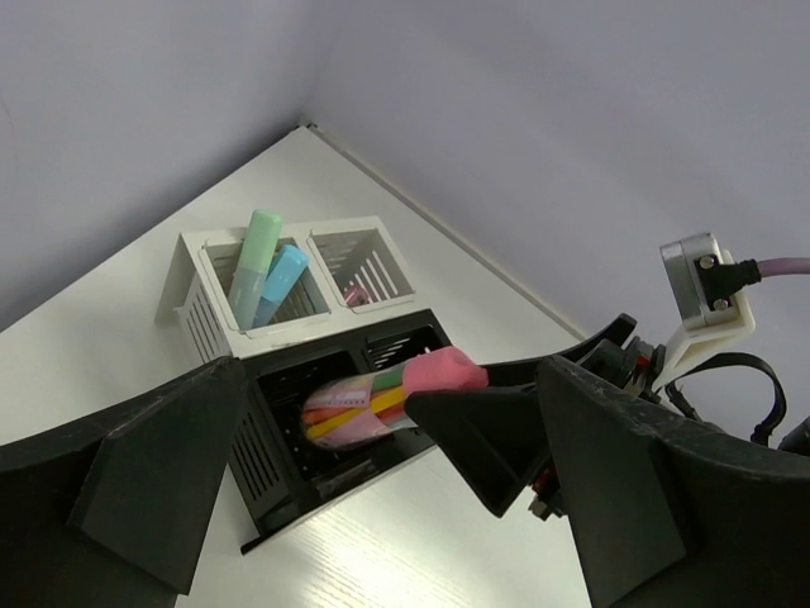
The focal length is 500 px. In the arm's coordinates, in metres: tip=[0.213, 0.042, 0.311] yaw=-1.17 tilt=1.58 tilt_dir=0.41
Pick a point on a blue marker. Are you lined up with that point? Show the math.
Blue marker: pixel (291, 262)
Spot straight below the gripper: (193, 568)
Gap right in the picture: about -0.001 m
Gap up in the picture: about 0.189 m
Picture right, in the arm's axes = (cos(yaw), sin(yaw)) = (cos(-1.17), sin(-1.17)) = (0.390, -0.921)
Picture up, in the arm's axes = (-sin(yaw), cos(yaw)) = (0.921, 0.390)
Move = gap right * picture right + gap up * picture up = -0.001 * (0.390, -0.921) + 0.189 * (0.921, 0.390) = (0.174, 0.075) m
Goal = tip + move = (0.213, 0.042) + (0.174, 0.075) = (0.387, 0.117) m
Distance to move = sqrt(0.174^2 + 0.075^2) = 0.189 m
Lined up (within 0.02 m)? 0.189 >= 0.02, so no
